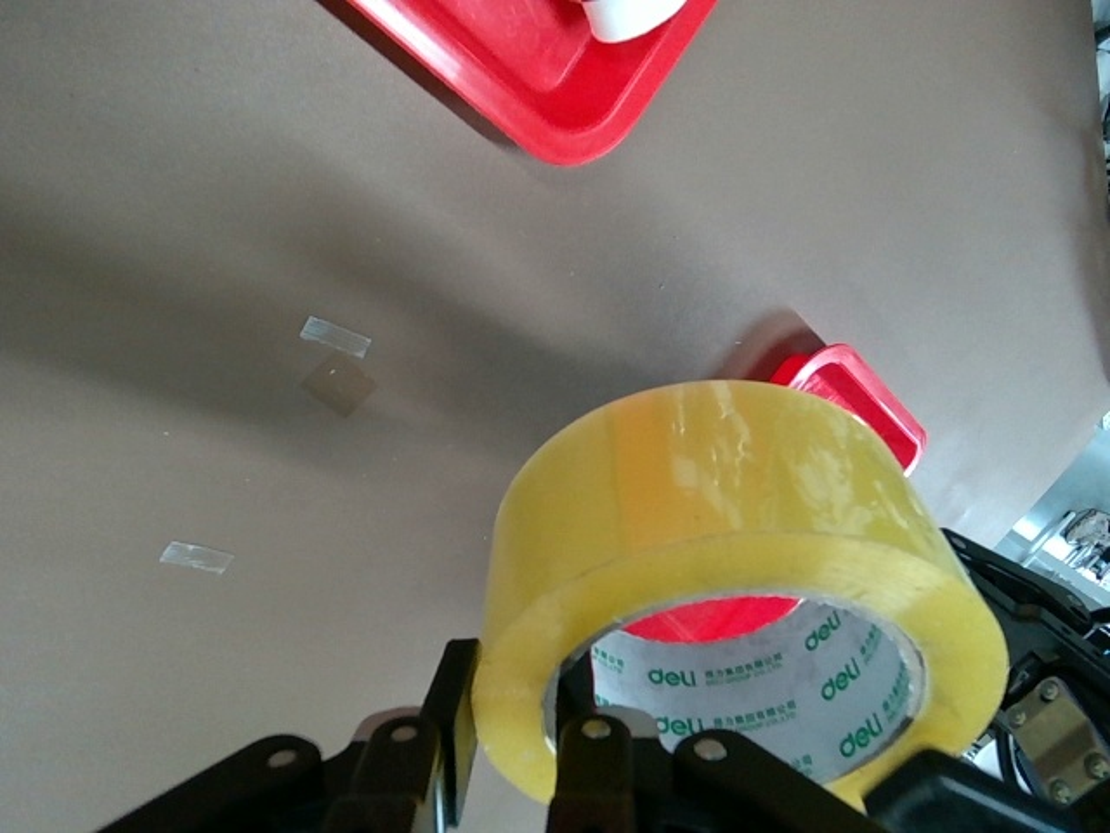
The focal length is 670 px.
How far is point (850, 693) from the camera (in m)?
0.162
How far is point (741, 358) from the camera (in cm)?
46.3
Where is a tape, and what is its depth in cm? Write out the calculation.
Pixel: (680, 495)
Edges: (488, 587), (979, 598)
Apparent size = √((979 − 488)² + (598 − 587)²) = 491 px
Physical size ≈ 9.4 cm
Distance = focal length × physical size ÷ apparent size = 670 × 9.4 ÷ 491 = 12.8 cm
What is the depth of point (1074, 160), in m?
0.548
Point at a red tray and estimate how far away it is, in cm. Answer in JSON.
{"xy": [564, 94], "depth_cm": 28.9}
